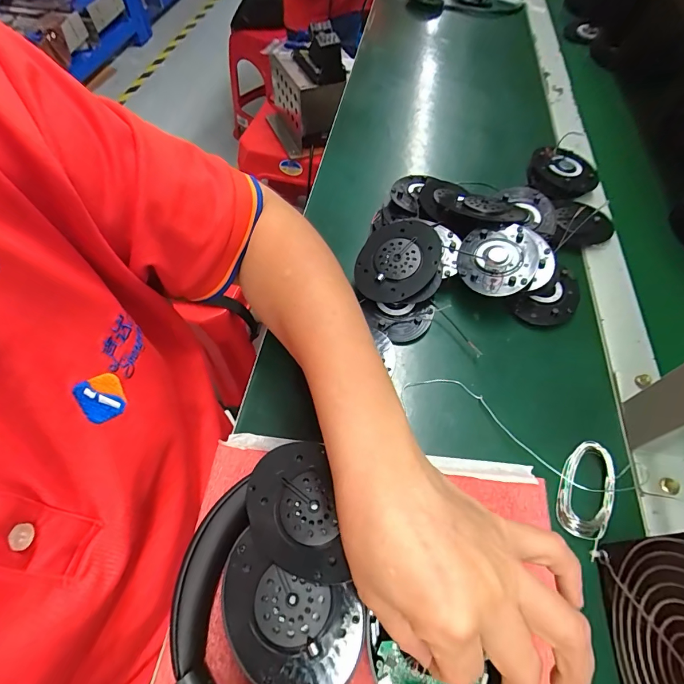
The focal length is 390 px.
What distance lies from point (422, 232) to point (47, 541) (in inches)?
13.45

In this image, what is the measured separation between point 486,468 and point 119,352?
257mm

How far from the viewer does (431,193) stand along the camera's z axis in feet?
1.383

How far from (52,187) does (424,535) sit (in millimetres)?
232

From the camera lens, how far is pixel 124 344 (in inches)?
9.02

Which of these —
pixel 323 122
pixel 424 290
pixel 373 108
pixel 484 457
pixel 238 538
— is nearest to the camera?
pixel 238 538

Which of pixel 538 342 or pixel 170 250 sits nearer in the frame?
pixel 170 250

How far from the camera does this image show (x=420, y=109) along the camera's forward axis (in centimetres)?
54.3

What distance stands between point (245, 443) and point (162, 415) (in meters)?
0.065

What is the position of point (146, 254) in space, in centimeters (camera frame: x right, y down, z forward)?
(-11.6, -5.2, 23.2)

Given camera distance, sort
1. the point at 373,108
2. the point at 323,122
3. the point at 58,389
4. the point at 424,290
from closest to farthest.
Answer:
the point at 58,389 → the point at 424,290 → the point at 373,108 → the point at 323,122

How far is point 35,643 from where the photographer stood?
0.200m

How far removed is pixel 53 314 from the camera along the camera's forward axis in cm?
19.2

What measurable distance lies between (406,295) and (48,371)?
0.259 m

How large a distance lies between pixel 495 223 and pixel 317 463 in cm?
28.0

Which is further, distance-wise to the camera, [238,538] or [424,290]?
[424,290]

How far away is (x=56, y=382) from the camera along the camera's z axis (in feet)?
0.636

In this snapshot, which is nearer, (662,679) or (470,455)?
(662,679)

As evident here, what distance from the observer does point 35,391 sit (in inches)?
7.28

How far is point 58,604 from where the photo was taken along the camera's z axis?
20.7 cm

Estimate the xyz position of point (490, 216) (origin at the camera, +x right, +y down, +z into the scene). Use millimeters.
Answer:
(144, -122, 379)

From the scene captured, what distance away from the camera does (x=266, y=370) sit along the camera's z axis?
344 millimetres

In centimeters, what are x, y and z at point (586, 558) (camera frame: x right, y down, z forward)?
(16.0, 14.2, 25.6)
